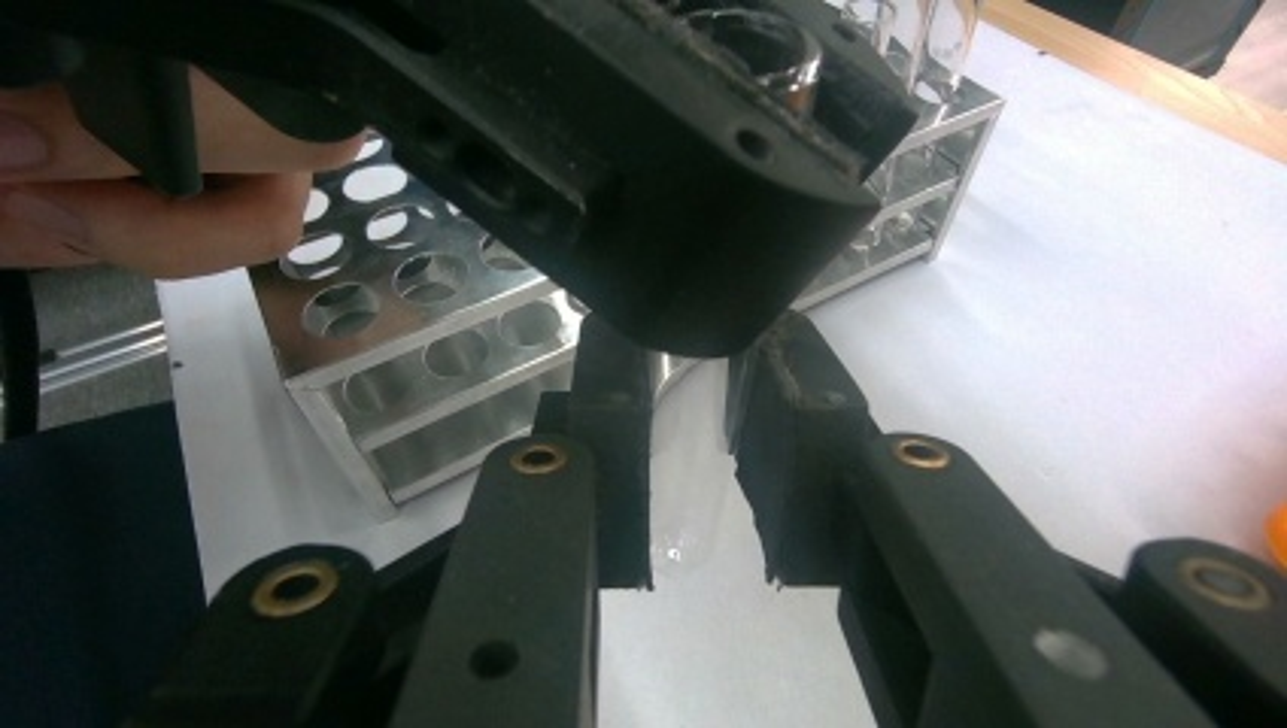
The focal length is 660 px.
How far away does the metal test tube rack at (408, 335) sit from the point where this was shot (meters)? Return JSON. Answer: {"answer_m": 0.160}
